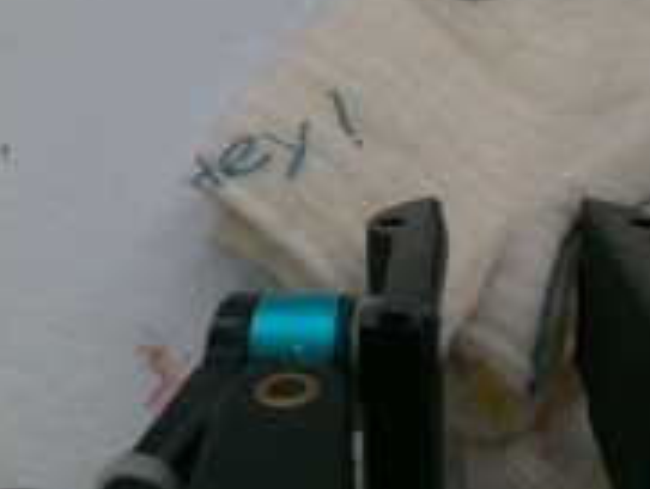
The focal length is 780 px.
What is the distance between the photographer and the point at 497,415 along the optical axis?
0.095 meters

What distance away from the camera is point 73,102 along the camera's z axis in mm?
155

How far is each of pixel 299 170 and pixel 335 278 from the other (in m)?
0.018

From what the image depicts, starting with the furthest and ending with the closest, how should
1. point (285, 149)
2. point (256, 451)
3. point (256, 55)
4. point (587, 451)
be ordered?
point (256, 55), point (285, 149), point (587, 451), point (256, 451)

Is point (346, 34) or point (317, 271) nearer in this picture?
point (317, 271)

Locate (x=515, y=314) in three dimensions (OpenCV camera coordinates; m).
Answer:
(0.024, 0.009, 0.097)

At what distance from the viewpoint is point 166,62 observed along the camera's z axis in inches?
6.28

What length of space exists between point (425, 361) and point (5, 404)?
0.077 m

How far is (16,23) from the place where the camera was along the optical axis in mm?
167

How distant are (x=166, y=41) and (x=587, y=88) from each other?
8.5 cm

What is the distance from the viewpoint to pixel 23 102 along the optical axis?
15.6 centimetres

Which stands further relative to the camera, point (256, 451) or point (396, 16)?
point (396, 16)

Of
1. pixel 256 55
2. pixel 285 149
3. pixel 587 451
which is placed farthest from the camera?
pixel 256 55

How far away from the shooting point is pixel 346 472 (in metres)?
0.061

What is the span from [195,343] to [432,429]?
0.060m

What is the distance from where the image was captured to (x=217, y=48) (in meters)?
0.161

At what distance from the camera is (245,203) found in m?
0.107

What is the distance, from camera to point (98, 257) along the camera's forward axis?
13.7cm

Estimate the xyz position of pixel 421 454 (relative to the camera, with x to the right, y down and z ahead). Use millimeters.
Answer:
(10, 21, 76)

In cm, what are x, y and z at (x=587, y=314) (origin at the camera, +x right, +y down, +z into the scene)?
(3.3, 0.9, 9.3)

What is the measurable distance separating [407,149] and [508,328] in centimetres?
3.4

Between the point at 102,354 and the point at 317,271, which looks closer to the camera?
the point at 317,271

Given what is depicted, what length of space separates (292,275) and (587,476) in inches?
1.80
